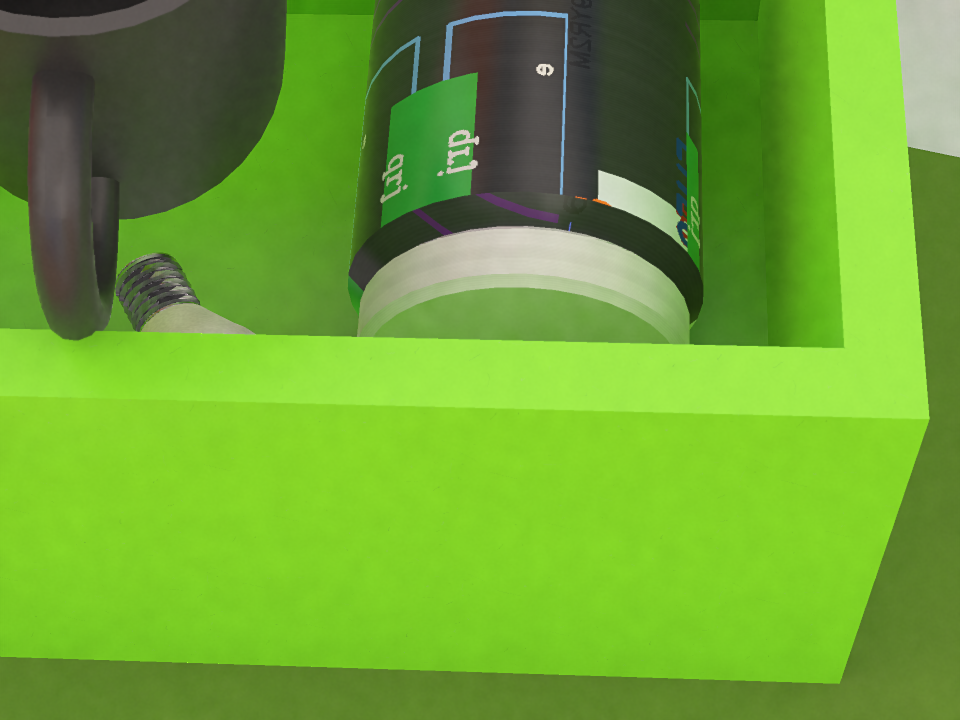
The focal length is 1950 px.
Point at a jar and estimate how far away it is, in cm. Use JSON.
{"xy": [531, 172], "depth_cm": 40.3}
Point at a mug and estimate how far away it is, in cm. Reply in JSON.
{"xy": [148, 129], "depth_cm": 34.9}
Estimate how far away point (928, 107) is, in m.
0.51
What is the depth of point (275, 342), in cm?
33.9
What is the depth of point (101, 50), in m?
0.31
